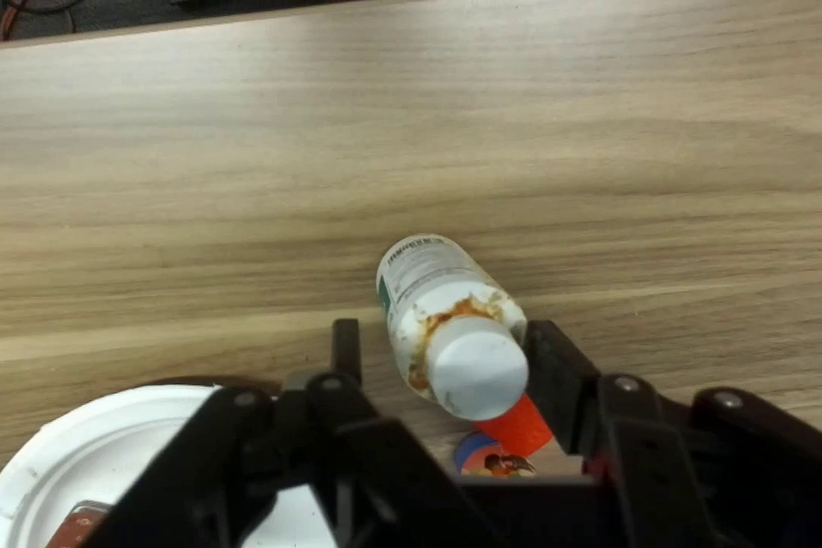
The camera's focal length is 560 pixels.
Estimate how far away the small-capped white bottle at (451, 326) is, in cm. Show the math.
Physical span: about 4.0 cm
Edges: (402, 376), (496, 282)
Apparent span = sqrt((496 - 402)^2 + (376 - 282)^2) = 133 px
Depth = focal length * physical span / apparent span = 560 * 4.0 / 133 = 16.8 cm
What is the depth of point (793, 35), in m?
0.22
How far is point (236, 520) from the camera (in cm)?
10.9
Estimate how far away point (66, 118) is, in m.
0.22
